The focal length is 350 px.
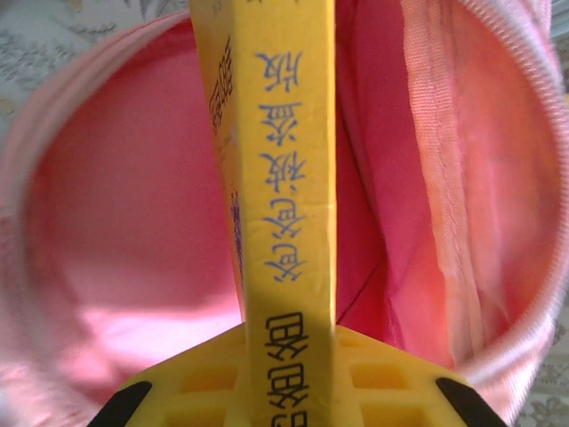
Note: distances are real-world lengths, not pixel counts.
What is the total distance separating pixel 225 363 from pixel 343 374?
2.4 centimetres

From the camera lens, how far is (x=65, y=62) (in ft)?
0.708

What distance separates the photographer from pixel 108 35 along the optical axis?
240mm

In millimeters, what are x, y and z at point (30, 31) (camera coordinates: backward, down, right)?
(-203, -108, -152)

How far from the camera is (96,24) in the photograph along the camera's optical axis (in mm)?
235

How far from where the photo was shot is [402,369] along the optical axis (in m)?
0.068

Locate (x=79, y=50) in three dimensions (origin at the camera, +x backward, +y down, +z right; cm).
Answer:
(-22.4, -10.7, -13.6)

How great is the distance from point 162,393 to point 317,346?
0.095ft

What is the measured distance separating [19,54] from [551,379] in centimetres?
77.2

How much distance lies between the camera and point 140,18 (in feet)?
0.865

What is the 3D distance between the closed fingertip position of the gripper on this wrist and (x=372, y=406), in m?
0.038

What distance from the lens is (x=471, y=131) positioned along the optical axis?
0.305 feet

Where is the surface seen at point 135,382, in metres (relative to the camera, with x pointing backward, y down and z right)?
(-0.063, 0.031, -0.028)

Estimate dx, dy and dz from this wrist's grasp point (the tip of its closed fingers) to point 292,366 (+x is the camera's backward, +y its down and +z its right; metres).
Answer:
(0.040, -0.010, -0.001)

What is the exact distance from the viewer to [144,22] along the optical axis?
0.263 meters

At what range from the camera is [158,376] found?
0.065 m

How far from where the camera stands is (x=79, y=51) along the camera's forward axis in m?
0.224
